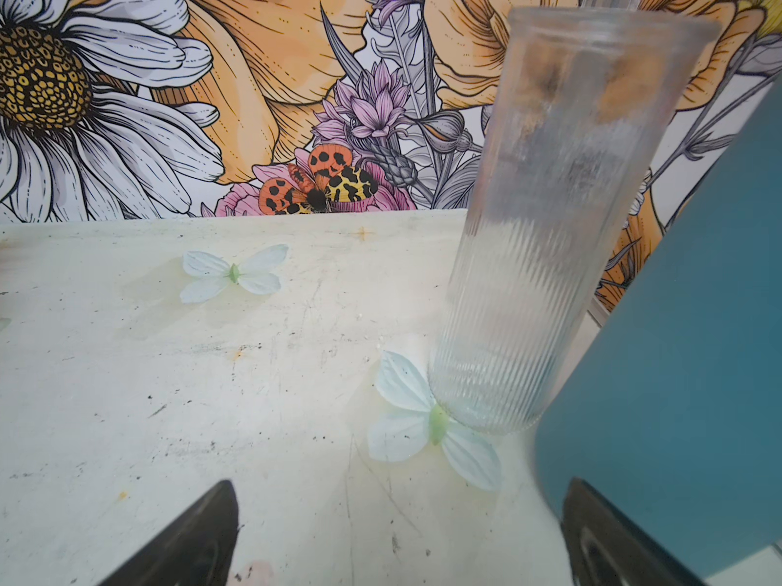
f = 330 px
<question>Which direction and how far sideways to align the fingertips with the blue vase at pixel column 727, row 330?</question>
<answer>10.1 centimeters right</answer>
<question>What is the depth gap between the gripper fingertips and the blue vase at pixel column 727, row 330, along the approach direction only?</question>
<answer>2.4 centimeters</answer>
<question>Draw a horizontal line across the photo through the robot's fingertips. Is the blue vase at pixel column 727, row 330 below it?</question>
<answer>no</answer>
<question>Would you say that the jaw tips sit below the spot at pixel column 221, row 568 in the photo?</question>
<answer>no</answer>
